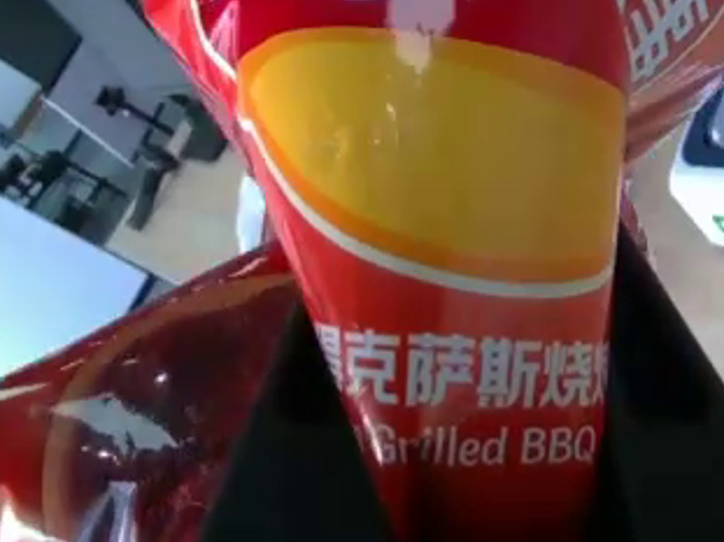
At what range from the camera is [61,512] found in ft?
0.313

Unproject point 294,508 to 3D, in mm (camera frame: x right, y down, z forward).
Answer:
(-6, 22, 72)

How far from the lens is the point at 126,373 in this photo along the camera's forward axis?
10.1 cm

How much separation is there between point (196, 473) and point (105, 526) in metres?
0.012

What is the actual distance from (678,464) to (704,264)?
13.41 inches

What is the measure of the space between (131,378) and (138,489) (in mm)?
14

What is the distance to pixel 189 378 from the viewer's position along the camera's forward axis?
0.326 feet

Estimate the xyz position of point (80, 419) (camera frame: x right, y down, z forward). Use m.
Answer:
(-0.035, 0.018, 0.098)

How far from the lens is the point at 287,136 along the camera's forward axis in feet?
0.221

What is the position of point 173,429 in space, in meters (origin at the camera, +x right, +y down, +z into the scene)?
(-0.023, 0.019, 0.096)

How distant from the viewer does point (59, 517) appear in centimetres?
9.5

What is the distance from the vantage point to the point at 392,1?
0.062 meters

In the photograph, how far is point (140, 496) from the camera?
0.310 feet

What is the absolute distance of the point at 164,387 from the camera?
9.9 centimetres

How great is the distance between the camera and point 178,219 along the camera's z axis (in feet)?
3.990
